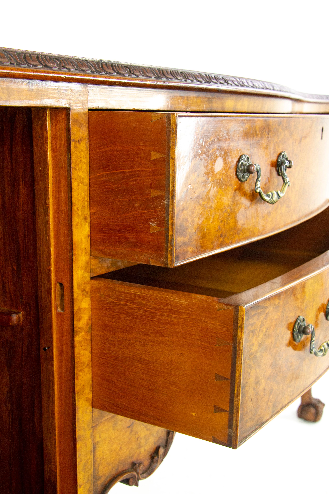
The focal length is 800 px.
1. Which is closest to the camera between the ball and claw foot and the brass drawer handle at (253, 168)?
Looks like the brass drawer handle.
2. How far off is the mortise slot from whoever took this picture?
It's about 42 in away.
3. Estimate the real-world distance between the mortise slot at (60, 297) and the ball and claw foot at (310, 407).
Approximately 41 in.
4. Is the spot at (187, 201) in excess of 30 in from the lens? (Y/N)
Y
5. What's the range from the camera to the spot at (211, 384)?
I'd say 41 in.
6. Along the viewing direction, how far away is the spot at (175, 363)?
About 41 in.
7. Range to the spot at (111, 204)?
Roughly 40 in.
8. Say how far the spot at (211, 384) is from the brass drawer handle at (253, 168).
They're about 12 in apart.
